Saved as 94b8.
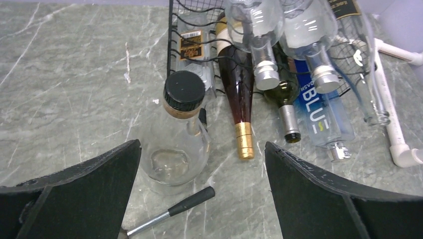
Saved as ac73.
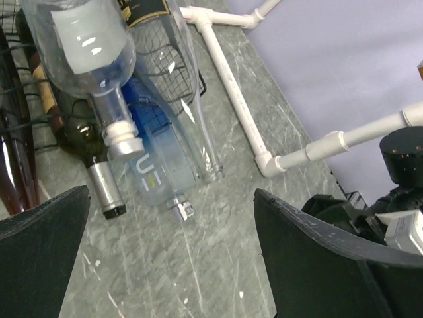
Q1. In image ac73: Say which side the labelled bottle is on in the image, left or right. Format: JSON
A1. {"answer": "left"}

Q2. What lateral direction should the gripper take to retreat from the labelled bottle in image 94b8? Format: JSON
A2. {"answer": "left"}

